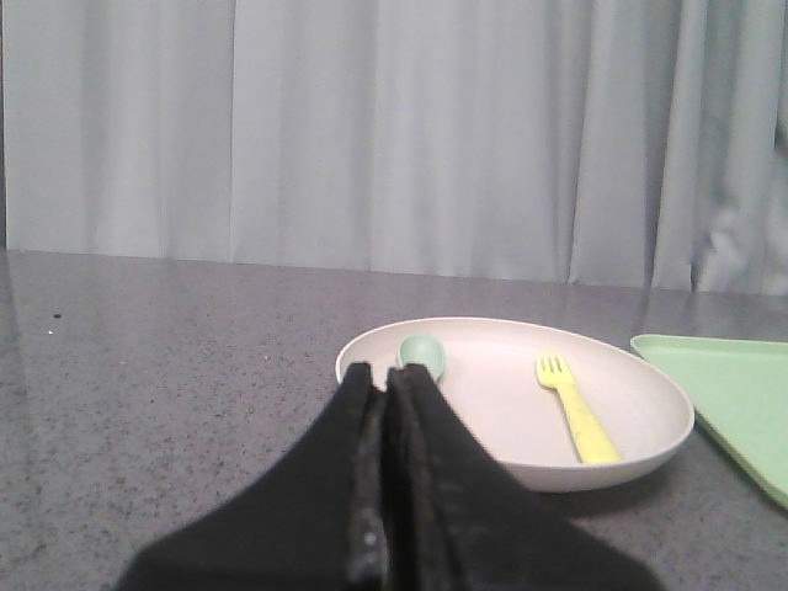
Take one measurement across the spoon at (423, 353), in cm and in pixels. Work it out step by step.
True size ≈ 3.6 cm
Endpoints: (401, 344), (445, 363)
Apparent size = √((445 - 401)² + (363 - 344)²) = 48 px
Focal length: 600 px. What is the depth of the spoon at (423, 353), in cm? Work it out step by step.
Distance from the camera = focal length · true size / apparent size = 600 · 3.6 / 48 = 45.0 cm
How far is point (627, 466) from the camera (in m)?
0.299
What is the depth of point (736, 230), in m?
0.776
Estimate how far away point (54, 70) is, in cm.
74.2
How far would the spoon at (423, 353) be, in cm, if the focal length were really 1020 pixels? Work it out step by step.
Distance from the camera = focal length · true size / apparent size = 1020 · 3.6 / 48 = 76.5 cm
